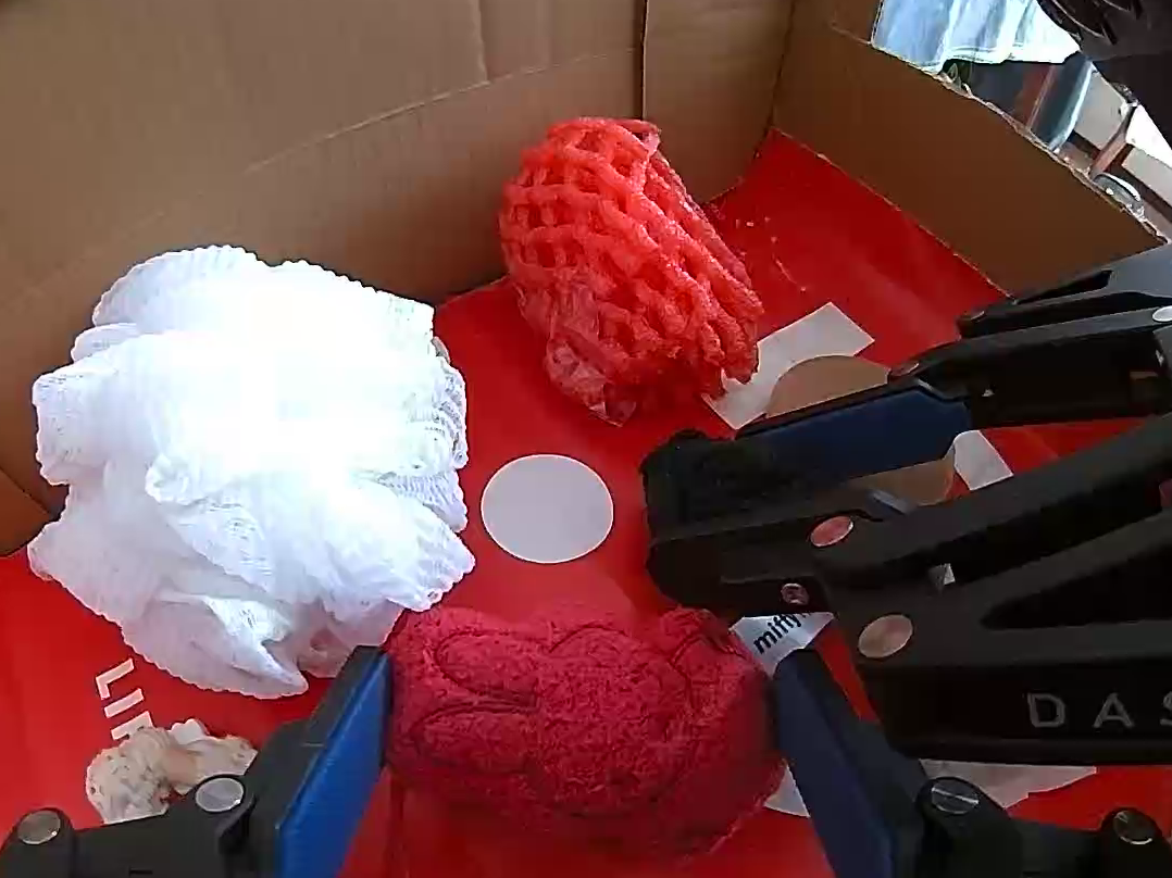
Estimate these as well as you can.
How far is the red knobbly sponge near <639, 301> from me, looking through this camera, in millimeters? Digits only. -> 150
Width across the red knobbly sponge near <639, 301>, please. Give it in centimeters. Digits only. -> 5.3
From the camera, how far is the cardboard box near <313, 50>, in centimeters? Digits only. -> 11.4
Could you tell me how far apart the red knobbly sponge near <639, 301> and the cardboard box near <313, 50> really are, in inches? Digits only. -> 3.7
